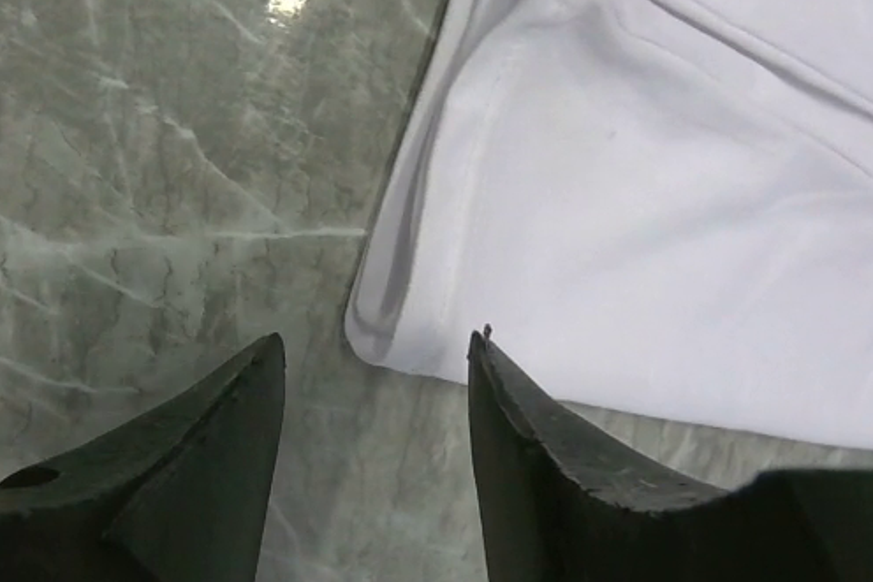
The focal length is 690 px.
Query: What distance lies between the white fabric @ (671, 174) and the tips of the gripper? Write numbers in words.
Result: eleven centimetres
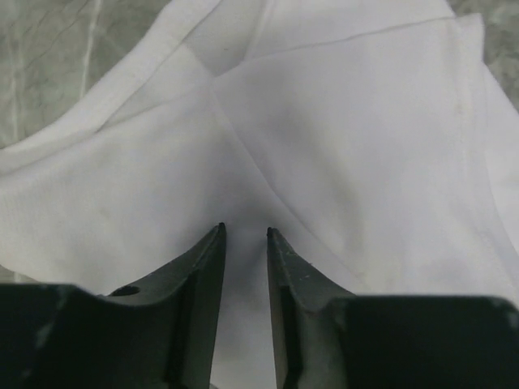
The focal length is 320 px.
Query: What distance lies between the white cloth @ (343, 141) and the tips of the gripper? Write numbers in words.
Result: seven centimetres
